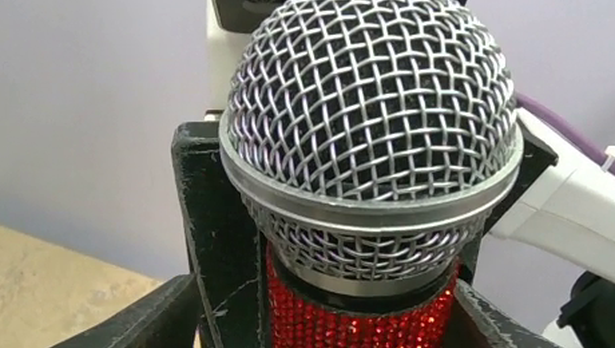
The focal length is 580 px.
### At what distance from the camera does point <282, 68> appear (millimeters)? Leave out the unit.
92

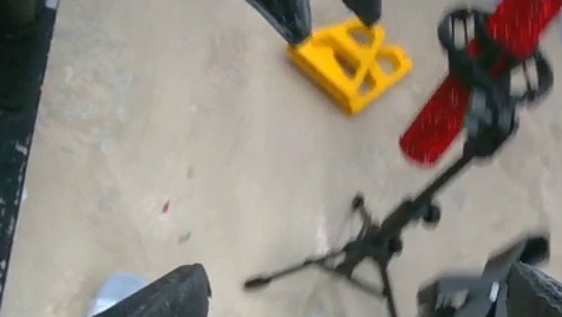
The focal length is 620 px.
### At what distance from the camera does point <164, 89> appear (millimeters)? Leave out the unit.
666

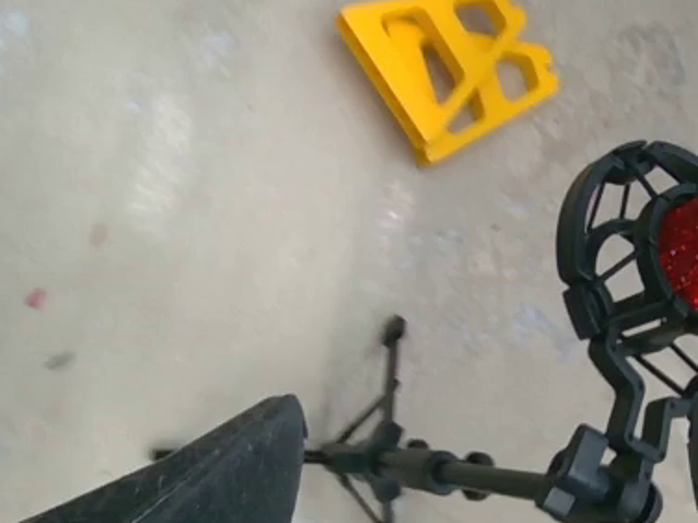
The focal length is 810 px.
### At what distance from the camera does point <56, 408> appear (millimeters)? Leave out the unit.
449

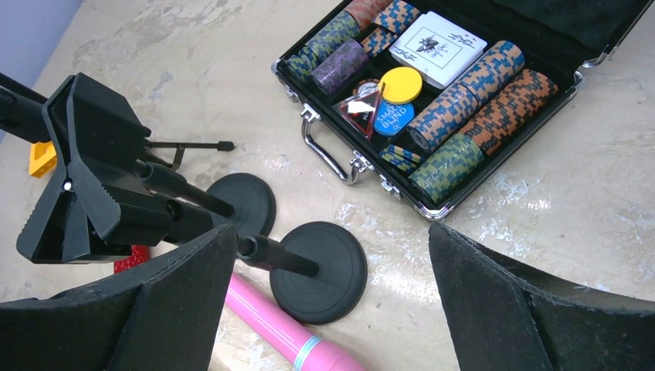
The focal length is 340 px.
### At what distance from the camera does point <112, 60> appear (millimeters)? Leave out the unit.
630

